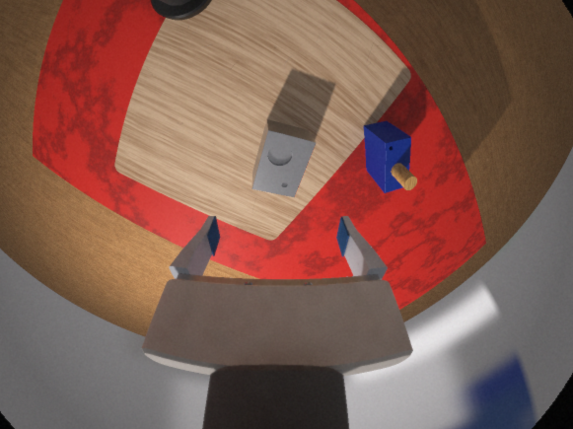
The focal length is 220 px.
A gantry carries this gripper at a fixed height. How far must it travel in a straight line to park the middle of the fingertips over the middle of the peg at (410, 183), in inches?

around 7.5 in

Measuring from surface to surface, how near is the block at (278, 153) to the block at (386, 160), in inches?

around 3.7 in

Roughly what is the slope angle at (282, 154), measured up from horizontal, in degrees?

around 0 deg

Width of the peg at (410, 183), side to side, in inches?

around 0.9 in

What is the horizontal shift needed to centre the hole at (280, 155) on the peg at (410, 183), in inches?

around 7.0 in

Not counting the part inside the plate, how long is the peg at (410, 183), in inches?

around 1.5 in

